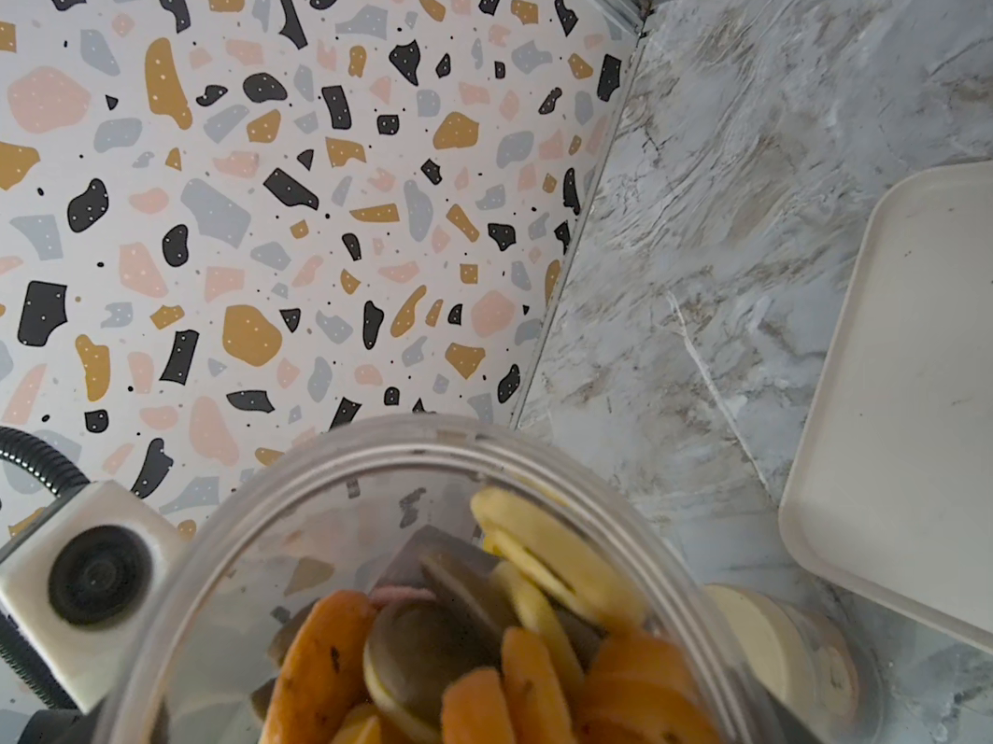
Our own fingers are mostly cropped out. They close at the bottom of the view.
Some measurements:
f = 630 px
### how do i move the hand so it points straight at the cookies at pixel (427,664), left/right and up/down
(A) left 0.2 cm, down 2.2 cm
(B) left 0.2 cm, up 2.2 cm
(B) left 0.2 cm, up 2.2 cm

